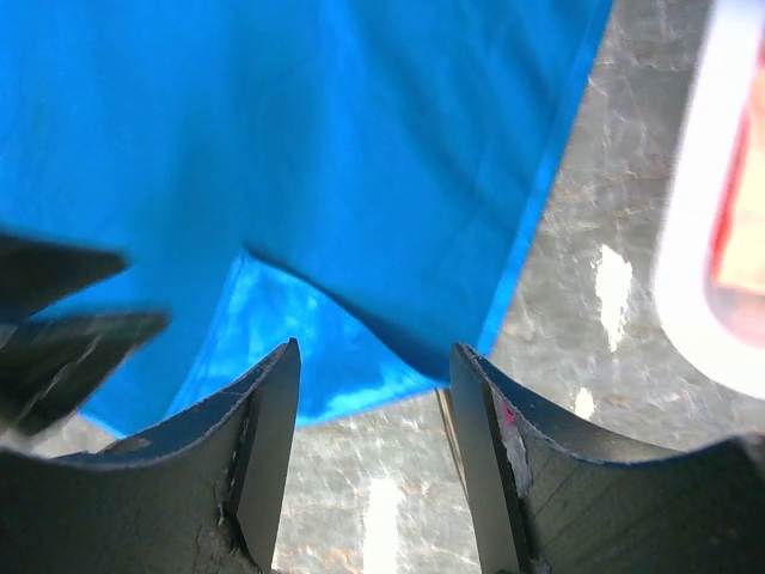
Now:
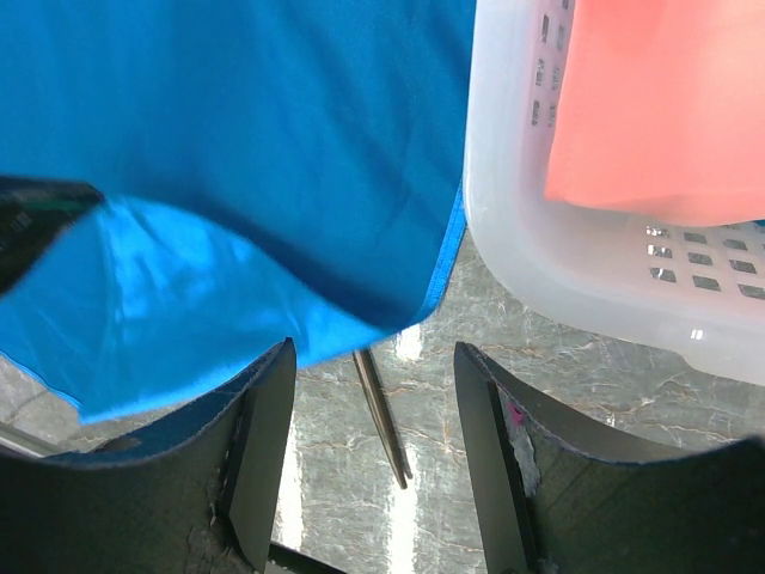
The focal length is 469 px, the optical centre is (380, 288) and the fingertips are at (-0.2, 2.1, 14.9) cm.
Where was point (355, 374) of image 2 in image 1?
[439, 422]
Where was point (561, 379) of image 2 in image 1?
[646, 427]
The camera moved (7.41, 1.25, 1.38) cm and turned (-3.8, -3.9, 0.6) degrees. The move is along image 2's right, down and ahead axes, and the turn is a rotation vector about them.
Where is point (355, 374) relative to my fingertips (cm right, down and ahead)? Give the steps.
In image 1: (439, 422)
Lens distortion: small
Corrected for the turn = (439, 422) rotated by (3.8, 3.9, -0.6) degrees = (472, 389)
Parallax in x = 472 - 355 = 117 px
Pixels from centre = 472 - 380 = 92 px
Depth = (focal length * move right - pixels from centre * move ahead) / parallax = (469 * 7.41 - 92 * 1.38) / 117 = (3475.29 - 126.96) / 117 = 3348.33 / 117 = 28.6 cm
Right of the camera = (x - centre x) * depth / focal length = (355 - 380) * 28.6 / 469 = -1.5 cm
Down from the camera = (y - centre y) * depth / focal length = (374 - 288) * 28.6 / 469 = 5.2 cm
From the fingertips = (right, down, depth) - fingertips = (-1.5, 5.2, 28.6) - (-0.2, 2.1, 14.9) = (-1.3, 3.1, 13.7) cm
Would closing now pinch that exact spot? no
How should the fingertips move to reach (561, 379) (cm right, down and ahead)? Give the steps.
In image 1: (646, 427)
Lens distortion: small
Corrected for the turn = (646, 427) rotated by (3.8, 3.9, -0.6) degrees = (686, 396)
Parallax in x = 686 - 561 = 125 px
Pixels from centre = 686 - 380 = 306 px
Depth = (focal length * move right - pixels from centre * move ahead) / parallax = (469 * 7.41 - 306 * 1.38) / 125 = (3475.29 - 422.28) / 125 = 3053.01 / 125 = 24.4 cm
Right of the camera = (x - centre x) * depth / focal length = (561 - 380) * 24.4 / 469 = 9.4 cm
Down from the camera = (y - centre y) * depth / focal length = (379 - 288) * 24.4 / 469 = 4.7 cm
From the fingertips = (right, down, depth) - fingertips = (9.4, 4.7, 24.4) - (-0.2, 2.1, 14.9) = (9.6, 2.6, 9.5) cm
Would closing now pinch that exact spot? no
